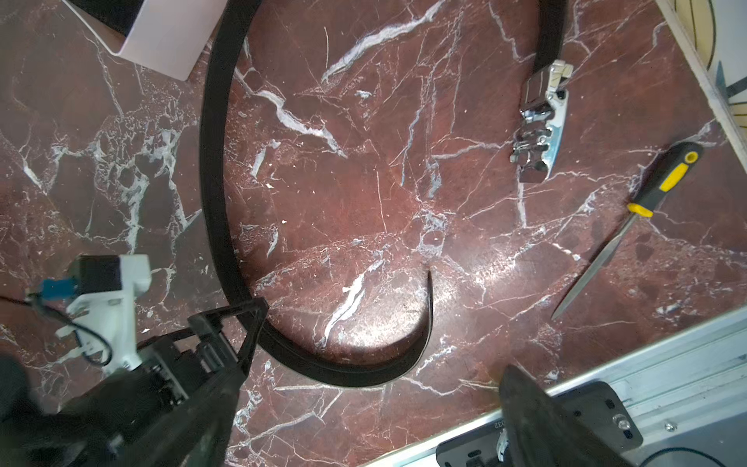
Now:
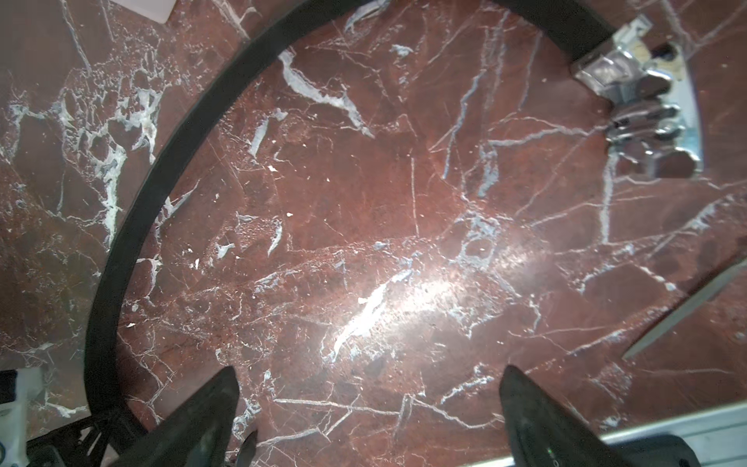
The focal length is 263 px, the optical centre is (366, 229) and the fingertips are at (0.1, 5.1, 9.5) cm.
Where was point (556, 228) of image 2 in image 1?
[488, 218]
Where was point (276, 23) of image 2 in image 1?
[270, 78]
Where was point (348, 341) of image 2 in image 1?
[336, 326]
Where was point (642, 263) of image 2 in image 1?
[553, 240]
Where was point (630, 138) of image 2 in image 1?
[525, 149]
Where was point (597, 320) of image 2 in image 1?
[529, 289]
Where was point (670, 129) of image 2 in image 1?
[543, 144]
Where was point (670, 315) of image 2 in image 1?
[579, 280]
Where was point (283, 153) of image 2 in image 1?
[278, 173]
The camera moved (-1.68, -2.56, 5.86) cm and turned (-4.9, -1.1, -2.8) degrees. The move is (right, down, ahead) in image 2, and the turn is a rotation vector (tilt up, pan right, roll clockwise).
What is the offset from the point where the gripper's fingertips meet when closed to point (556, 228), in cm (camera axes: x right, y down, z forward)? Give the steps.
Same point in image 1: (488, 218)
Lens distortion: small
Corrected for the turn = (488, 218) rotated by (4.9, 1.1, 2.8) degrees = (496, 201)
Shift in x = 496 − 556 = -60 px
Pixels from centre = 496 − 366 = 130 px
Depth = (focal length × move right − pixels from centre × move ahead) ÷ shift = (263 × (-1.68) − 130 × 5.86) ÷ (-60) = (-441.84 − 761.8) ÷ (-60) = -1203.64 ÷ (-60) = 20.1 cm
Right of the camera = (x − centre x) × depth ÷ focal length = (556 − 366) × 20.1 ÷ 263 = 14.5 cm
Down from the camera = (y − centre y) × depth ÷ focal length = (228 − 229) × 20.1 ÷ 263 = -0.1 cm
From the fingertips = (right, down, depth) − fingertips = (14.5, -0.1, 20.1) − (0.1, 5.1, 9.5) = (14.4, -5.2, 10.6) cm
If I closed now, would that point be between the fingertips? no
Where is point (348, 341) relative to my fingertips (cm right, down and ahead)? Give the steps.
Same point in image 1: (336, 326)
Lens distortion: small
Corrected for the turn = (336, 326) rotated by (4.9, 1.1, 2.8) degrees = (338, 300)
Shift in y = 300 − 341 = -41 px
Pixels from centre = 300 − 229 = 71 px
Depth = (focal length × move down − pixels from centre × move ahead) ÷ shift = (263 × (-2.56) − 71 × 5.86) ÷ (-41) = (-673.28 − 416.06) ÷ (-41) = -1089.34 ÷ (-41) = 26.6 cm
Right of the camera ≈ -1.8 cm
Down from the camera ≈ 10.5 cm
From the fingertips = (right, down, depth) − fingertips = (-1.8, 10.5, 26.6) − (0.1, 5.1, 9.5) = (-1.9, 5.4, 17.1) cm
If I closed now, would that point be between the fingertips? no
